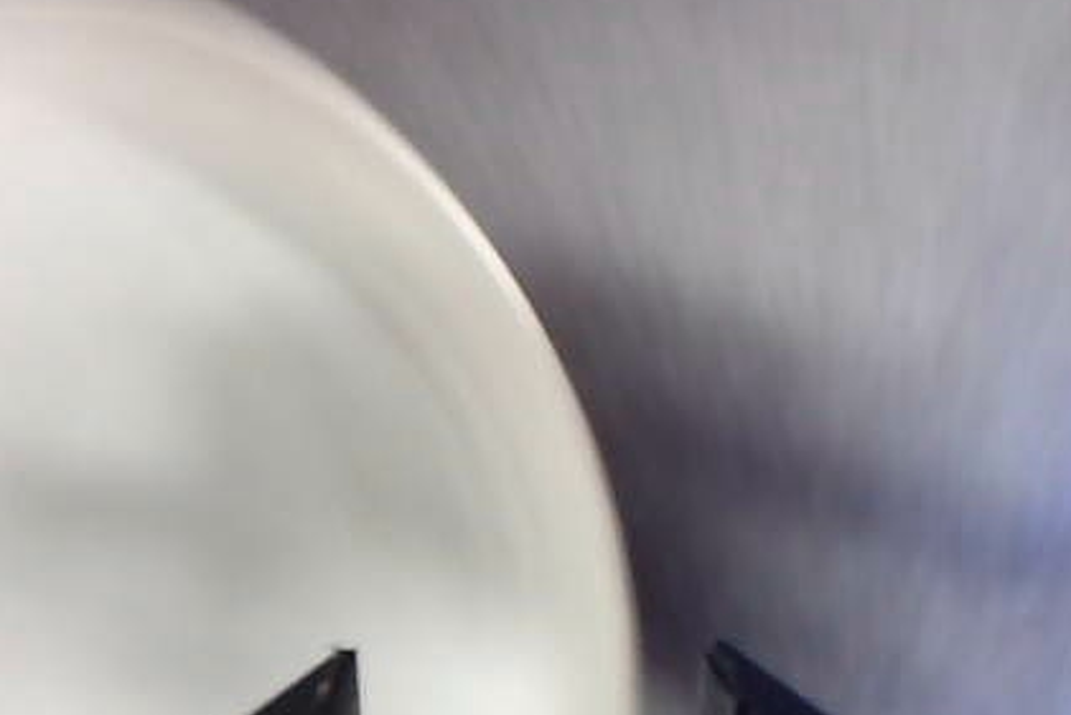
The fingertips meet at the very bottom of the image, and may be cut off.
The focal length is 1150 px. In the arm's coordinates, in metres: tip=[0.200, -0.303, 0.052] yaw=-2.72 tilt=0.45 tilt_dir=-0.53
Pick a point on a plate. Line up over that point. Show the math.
Plate: at (133, 393)
Spot straight below the gripper: (589, 645)
Gap right in the picture ≈ -0.077 m
Gap up in the picture ≈ 0.038 m
Picture right, in the arm's axes = (cos(yaw), sin(yaw)) = (cos(-2.72), sin(-2.72)) = (-0.912, -0.409)
Picture up, in the arm's axes = (-sin(yaw), cos(yaw)) = (0.409, -0.912)
Move = gap right × picture right + gap up × picture up = -0.077 × (-0.912, -0.409) + 0.038 × (0.409, -0.912) = (0.086, -0.003) m
Target = tip + move = (0.200, -0.303) + (0.086, -0.003) = (0.286, -0.306) m
Distance to move = √(0.086² + (-0.003)²) = 0.086 m
Lined up before the move (within 0.02 m)? 0.086 ≥ 0.02, so no
